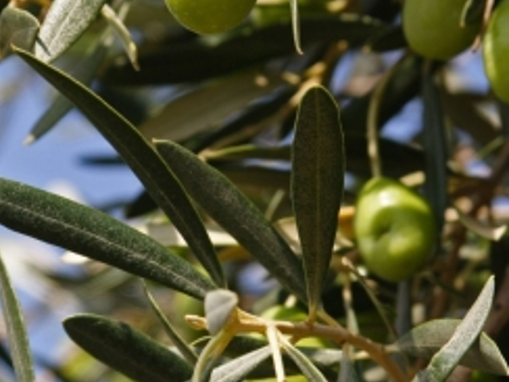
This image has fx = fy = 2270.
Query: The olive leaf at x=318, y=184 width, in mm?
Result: 8 mm
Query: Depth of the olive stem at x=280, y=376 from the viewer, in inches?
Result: 14.0 in
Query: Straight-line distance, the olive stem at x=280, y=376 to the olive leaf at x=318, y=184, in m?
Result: 0.038 m
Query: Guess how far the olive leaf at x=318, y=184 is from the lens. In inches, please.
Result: 14.8 in
